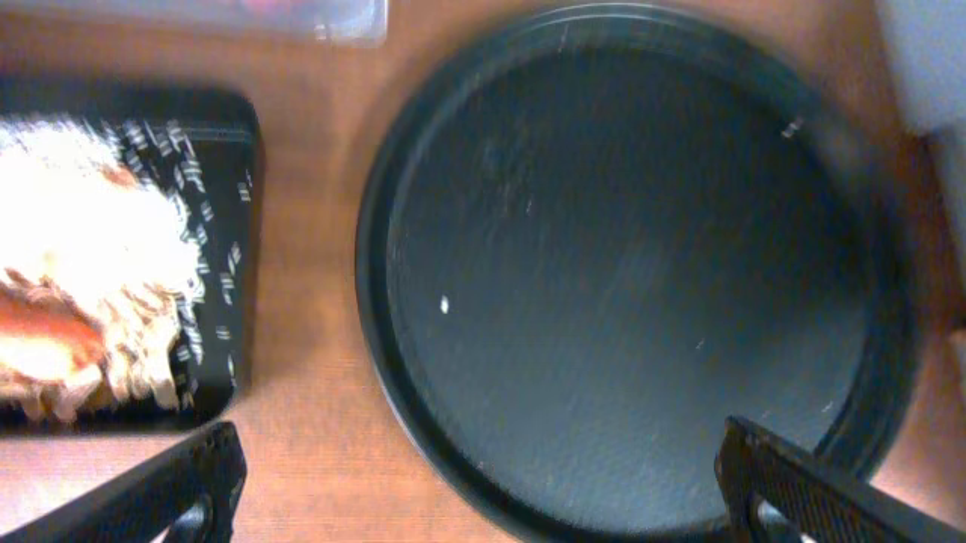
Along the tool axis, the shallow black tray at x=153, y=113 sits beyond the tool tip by 23 centimeters.
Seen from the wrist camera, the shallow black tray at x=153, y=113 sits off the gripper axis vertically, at 3 centimeters up.
